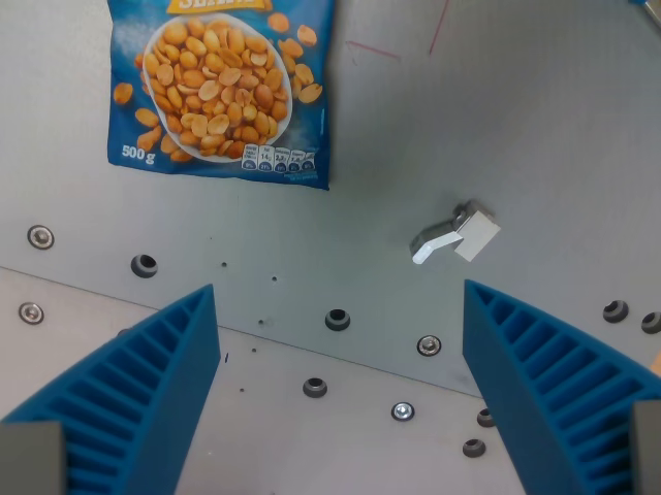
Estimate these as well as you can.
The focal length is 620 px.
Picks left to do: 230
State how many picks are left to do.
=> There are 230 picks left to do.
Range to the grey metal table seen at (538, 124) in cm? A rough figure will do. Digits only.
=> 39
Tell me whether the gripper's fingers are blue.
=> Yes, they are blue.
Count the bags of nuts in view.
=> One bag.
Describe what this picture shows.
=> A gripper with blue ribbed fingers is above a grey metal surface with a blue 500 g bag of peanuts, a small metal part and several bolts and holes.
